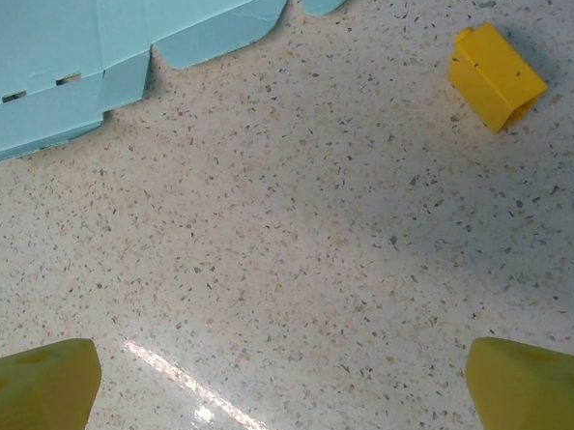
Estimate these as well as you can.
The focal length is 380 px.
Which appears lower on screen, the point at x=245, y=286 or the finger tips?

the finger tips

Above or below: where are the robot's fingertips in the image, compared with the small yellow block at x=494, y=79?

below

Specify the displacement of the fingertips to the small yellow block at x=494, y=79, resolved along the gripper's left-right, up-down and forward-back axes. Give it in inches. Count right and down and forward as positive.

(3.5, -2.1, 3.8)

